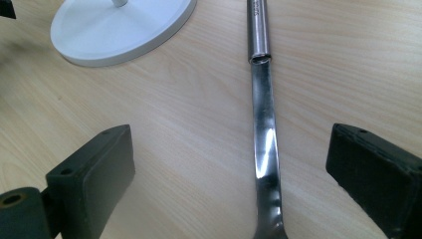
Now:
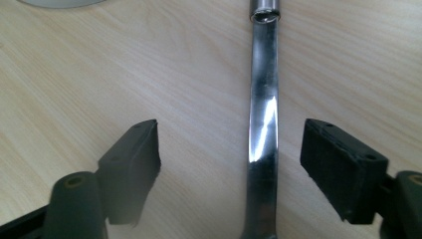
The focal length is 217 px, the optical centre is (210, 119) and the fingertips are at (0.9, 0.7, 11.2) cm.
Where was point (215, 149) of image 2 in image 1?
[229, 164]
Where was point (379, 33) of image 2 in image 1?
[364, 65]
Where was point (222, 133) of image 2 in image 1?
[234, 152]
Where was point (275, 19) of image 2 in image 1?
[267, 60]
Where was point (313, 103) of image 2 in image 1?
[305, 121]
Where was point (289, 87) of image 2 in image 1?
[284, 110]
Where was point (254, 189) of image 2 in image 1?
[263, 194]
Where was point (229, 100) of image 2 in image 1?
[237, 125]
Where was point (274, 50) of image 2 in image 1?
[269, 83]
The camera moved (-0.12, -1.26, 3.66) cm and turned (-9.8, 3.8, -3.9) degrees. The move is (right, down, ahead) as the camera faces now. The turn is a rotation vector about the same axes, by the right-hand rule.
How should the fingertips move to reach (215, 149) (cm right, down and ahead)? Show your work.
In image 1: (229, 164)
Lens distortion: small
Without the rotation = (229, 164) rotated by (9.8, -3.8, 3.9) degrees = (213, 127)
Shift in y = 127 − 149 = -22 px
Pixels from centre = 127 − 119 = 8 px
Depth = (focal length × move down − pixels from centre × move ahead) ÷ shift = (217 × (-1.26) − 8 × 3.66) ÷ (-22) = (-273.42 − 29.28) ÷ (-22) = -302.7 ÷ (-22) = 13.8 cm
Right of the camera = (x − centre x) × depth ÷ focal length = (215 − 210) × 13.8 ÷ 217 = 0.3 cm
Down from the camera = (y − centre y) × depth ÷ focal length = (149 − 119) × 13.8 ÷ 217 = 1.9 cm
From the fingertips = (right, down, depth) − fingertips = (0.3, 1.9, 13.8) − (0.9, 0.7, 11.2) = (-0.6, 1.2, 2.6) cm
Would the fingertips close on that exact spot? no
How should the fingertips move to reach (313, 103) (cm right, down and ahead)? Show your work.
In image 1: (305, 121)
Lens distortion: small
Without the rotation = (305, 121) rotated by (9.8, -3.8, 3.9) degrees = (290, 90)
Shift in x = 290 − 313 = -23 px
Pixels from centre = 290 − 210 = 80 px
Depth = (focal length × move right − pixels from centre × move ahead) ÷ shift = (217 × (-0.12) − 80 × 3.66) ÷ (-23) = (-26.04 − 292.8) ÷ (-23) = -318.84 ÷ (-23) = 13.9 cm
Right of the camera = (x − centre x) × depth ÷ focal length = (313 − 210) × 13.9 ÷ 217 = 6.6 cm
Down from the camera = (y − centre y) × depth ÷ focal length = (103 − 119) × 13.9 ÷ 217 = -1.0 cm
From the fingertips = (right, down, depth) − fingertips = (6.6, -1.0, 13.9) − (0.9, 0.7, 11.2) = (5.7, -1.7, 2.7) cm
Would the fingertips close on that exact spot? no
